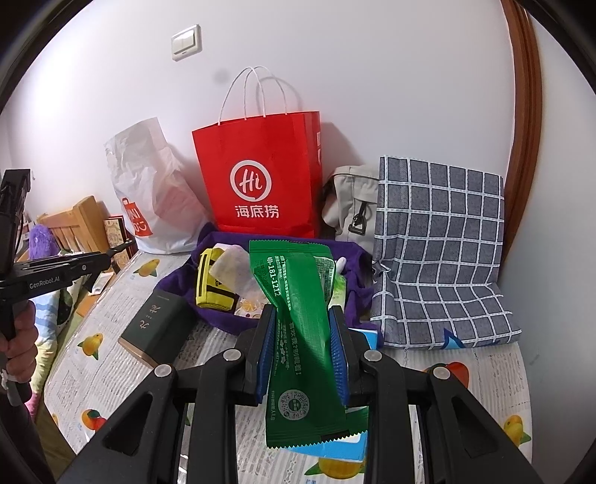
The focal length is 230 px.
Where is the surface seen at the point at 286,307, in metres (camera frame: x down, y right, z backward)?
(0.028, -0.008, -0.115)

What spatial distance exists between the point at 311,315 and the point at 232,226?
0.422 meters

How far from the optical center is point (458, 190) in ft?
1.029

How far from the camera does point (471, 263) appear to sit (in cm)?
33.4

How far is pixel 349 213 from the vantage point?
431 mm

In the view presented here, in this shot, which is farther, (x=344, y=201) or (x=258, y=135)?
(x=344, y=201)

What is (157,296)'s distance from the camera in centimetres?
31.6

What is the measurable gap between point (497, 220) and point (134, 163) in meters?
0.703

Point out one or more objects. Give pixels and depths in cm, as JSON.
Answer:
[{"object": "long green packet", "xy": [298, 283], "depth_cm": 12.3}, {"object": "grey checked cloth bag", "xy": [440, 253], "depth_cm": 34.6}, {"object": "dark green box", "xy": [157, 324], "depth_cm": 27.4}]

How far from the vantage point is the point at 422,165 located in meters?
0.312

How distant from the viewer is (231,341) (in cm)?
32.1

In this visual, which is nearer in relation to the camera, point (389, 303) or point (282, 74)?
point (389, 303)

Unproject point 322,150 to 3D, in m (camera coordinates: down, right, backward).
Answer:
(-0.223, 0.042, -0.466)

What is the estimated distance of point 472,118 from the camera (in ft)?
1.099

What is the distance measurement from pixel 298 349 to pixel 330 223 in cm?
37.2

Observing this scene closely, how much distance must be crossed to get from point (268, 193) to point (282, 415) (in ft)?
1.268

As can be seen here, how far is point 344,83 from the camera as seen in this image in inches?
14.47

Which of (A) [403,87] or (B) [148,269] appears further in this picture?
(B) [148,269]
